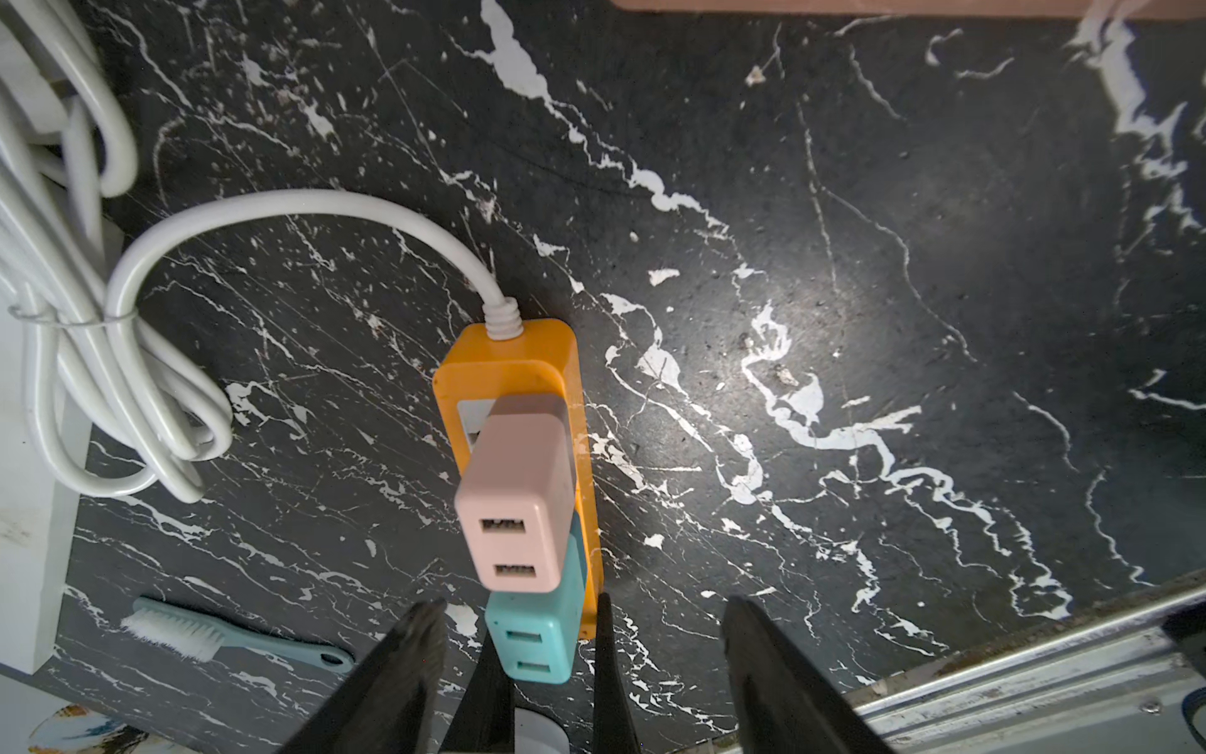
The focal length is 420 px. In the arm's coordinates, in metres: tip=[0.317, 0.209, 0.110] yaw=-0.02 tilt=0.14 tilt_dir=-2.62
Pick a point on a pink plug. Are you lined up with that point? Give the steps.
Pink plug: pixel (515, 497)
Going straight down, the gripper lands at: (615, 386)
Offset right in the image ~ -0.021 m
Offset up in the image ~ 0.013 m (measured parallel to the ground, though from here the point appears below the landing spot)
Image right, in the arm's axes = (cos(yaw), sin(yaw)) = (cos(-0.02), sin(-0.02)) = (1.000, -0.020)
Image up, in the arm's axes = (-sin(yaw), cos(yaw)) = (0.020, 1.000)
Move = offset right * image right + offset up * image up = -0.021 * (1.000, -0.020) + 0.013 * (0.020, 1.000) = (-0.021, 0.013) m
Target = tip + move = (0.317, 0.209) + (-0.021, 0.013) = (0.296, 0.222) m
Length of the move = sqrt((-0.021)**2 + 0.013**2) = 0.025 m
Lined up (within 0.02 m)? 0.025 >= 0.02, so no
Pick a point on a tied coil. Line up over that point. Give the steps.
Tied coil: pixel (131, 379)
Going straight down, the gripper lands at: (615, 386)
Offset right in the image ~ -0.175 m
Offset up in the image ~ 0.012 m
Image right, in the arm's axes = (cos(yaw), sin(yaw)) = (cos(-0.02), sin(-0.02)) = (1.000, -0.020)
Image up, in the arm's axes = (-sin(yaw), cos(yaw)) = (0.020, 1.000)
Move = offset right * image right + offset up * image up = -0.175 * (1.000, -0.020) + 0.012 * (0.020, 1.000) = (-0.175, 0.015) m
Target = tip + move = (0.317, 0.209) + (-0.175, 0.015) = (0.142, 0.224) m
Length of the move = sqrt((-0.175)**2 + 0.015**2) = 0.176 m
Lined up already (within 0.02 m)? 0.176 >= 0.02, so no
